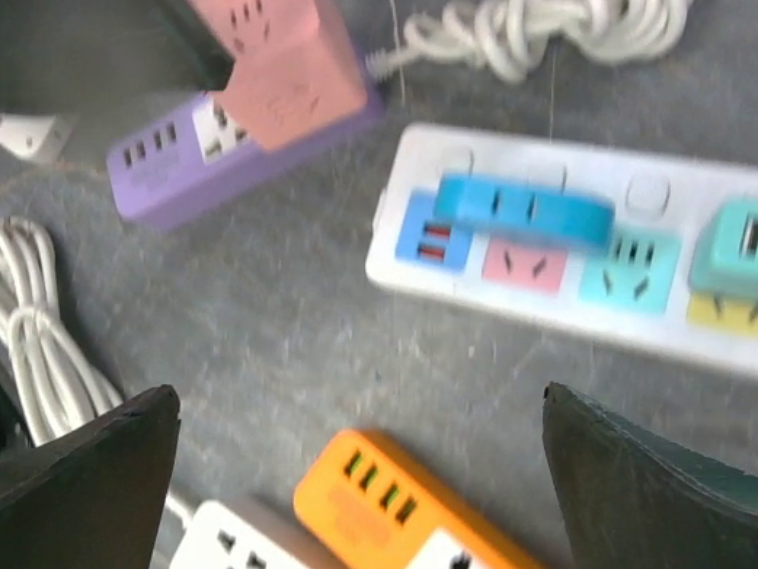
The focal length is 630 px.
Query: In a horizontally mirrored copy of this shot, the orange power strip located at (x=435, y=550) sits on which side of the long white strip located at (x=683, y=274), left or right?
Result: right
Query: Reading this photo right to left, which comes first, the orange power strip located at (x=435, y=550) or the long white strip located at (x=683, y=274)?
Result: the long white strip
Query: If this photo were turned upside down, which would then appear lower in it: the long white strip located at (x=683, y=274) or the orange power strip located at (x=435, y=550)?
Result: the long white strip
